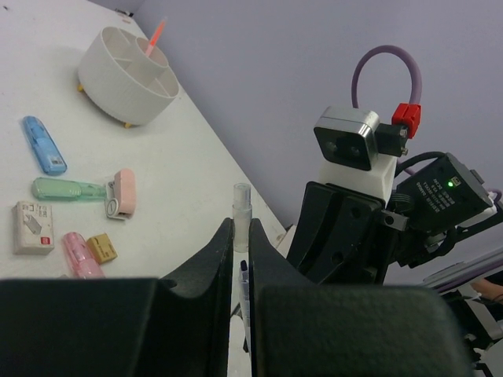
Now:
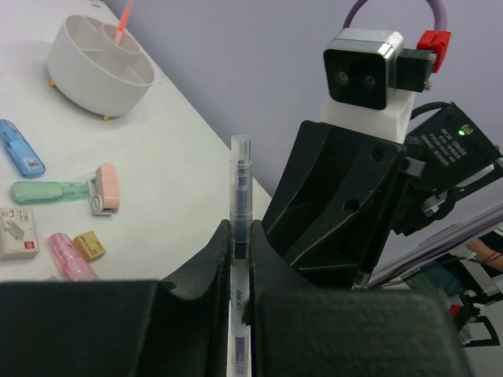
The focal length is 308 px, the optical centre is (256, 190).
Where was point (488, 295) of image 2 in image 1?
[492, 339]
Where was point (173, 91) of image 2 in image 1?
[191, 107]
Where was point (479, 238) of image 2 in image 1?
[486, 278]
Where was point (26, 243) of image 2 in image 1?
[42, 238]
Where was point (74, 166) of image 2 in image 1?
[93, 168]
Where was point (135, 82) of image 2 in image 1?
[160, 94]
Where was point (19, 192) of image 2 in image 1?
[40, 187]
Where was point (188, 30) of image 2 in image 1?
[211, 51]
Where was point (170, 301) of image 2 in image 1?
on the gripper
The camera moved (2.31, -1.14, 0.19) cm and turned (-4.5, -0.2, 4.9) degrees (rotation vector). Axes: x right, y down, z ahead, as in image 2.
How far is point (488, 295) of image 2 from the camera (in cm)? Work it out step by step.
Match in image 1: (492, 339)
Lens distortion: small
Without the rotation = (492, 339) rotated by (4.5, 0.2, -4.9) degrees = (497, 291)
Parallax in x = 497 - 488 = 9 px, too small to triangulate
Depth: about 74.8 cm
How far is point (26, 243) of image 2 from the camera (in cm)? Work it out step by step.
Match in image 1: (42, 238)
Lens distortion: small
Without the rotation = (42, 238) rotated by (4.5, 0.2, -4.9) degrees = (50, 231)
Parallax in x = 50 - 26 = 24 px
Pixels from centre = 50 - 256 = -206 px
Depth = (focal length * move right - pixels from centre * move ahead) / parallax = (308 * 2.31 - (-206) * 0.19) / 24 = (711.48 - (-39.14)) / 24 = 750.62 / 24 = 31.3 cm
